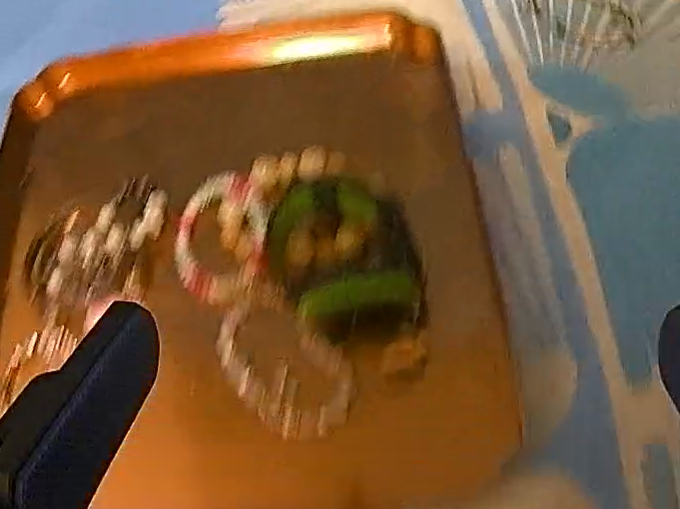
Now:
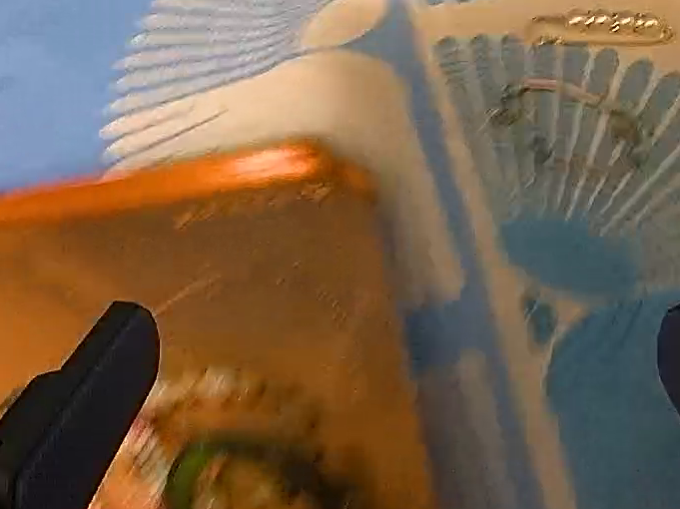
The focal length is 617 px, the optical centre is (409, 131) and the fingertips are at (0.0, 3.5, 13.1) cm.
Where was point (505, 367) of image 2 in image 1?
[535, 156]
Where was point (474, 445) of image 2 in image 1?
[513, 208]
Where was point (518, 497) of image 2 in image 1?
[549, 252]
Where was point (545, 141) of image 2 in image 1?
[562, 24]
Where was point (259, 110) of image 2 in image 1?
out of view
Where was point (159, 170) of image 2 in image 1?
[270, 27]
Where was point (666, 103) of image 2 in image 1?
[655, 6]
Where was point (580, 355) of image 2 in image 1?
[592, 153]
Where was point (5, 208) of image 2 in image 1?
[129, 57]
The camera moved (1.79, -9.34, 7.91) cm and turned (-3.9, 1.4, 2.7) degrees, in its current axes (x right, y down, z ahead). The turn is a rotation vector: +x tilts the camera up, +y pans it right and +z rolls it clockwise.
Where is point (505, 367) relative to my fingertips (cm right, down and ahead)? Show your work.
Match in image 1: (535, 156)
Lens distortion: significant, but it mostly cancels in the depth
Corrected for the turn = (535, 156) rotated by (3.9, -1.4, -2.7) degrees = (519, 108)
Disparity in y = 108 - 367 = -259 px
Pixels from centre = 108 - 131 = -23 px
Depth = (focal length * move down - pixels from centre * move ahead) / disparity = (617 * (-9.34) - (-23) * 7.91) / (-259) = (-5762.78 - (-181.93)) / (-259) = -5580.85 / (-259) = 21.5 cm
Right of the camera ≈ 3.6 cm
Down from the camera ≈ 8.8 cm
From the fingertips = (right, down, depth) - fingertips = (3.6, 8.8, 21.5) - (0.0, 3.5, 13.1) = (3.6, 5.3, 8.4) cm
Between the fingers? no
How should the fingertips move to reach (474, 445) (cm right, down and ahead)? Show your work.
Match in image 1: (513, 208)
Lens distortion: too large to triangulate
Estimated depth ≈ 19.1 cm
Right of the camera ≈ 2.3 cm
Down from the camera ≈ 10.8 cm
From the fingertips = (right, down, depth) - fingertips = (2.3, 10.8, 19.1) - (0.0, 3.5, 13.1) = (2.3, 7.3, 6.0) cm
Between the fingers? no
